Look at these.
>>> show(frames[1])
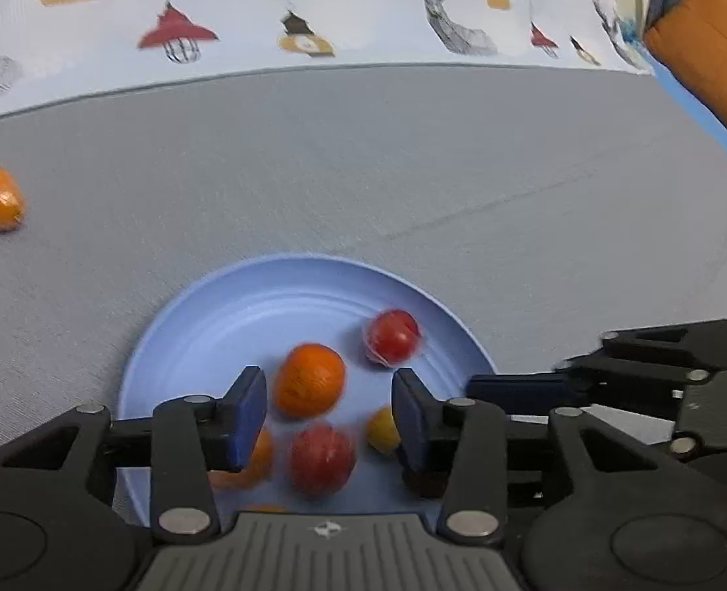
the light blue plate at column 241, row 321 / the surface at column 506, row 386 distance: 139 mm
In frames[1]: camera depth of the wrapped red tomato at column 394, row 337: 262 mm
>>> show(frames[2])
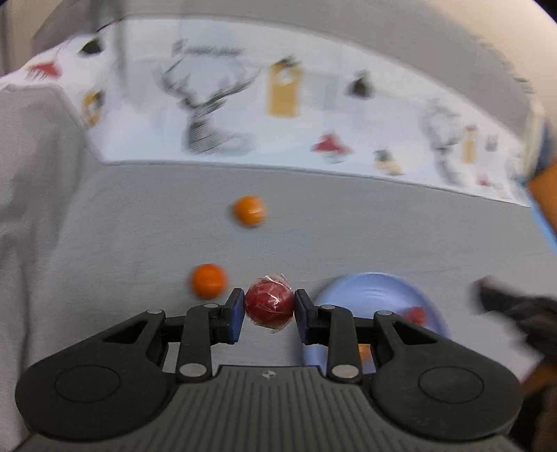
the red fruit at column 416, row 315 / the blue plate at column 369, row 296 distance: 67 mm
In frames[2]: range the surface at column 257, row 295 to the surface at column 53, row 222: 275 mm
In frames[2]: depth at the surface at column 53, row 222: 231 mm
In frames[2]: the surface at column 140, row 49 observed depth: 338 mm
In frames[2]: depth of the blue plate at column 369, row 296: 295 mm
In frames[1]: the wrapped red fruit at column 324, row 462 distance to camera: 207 mm
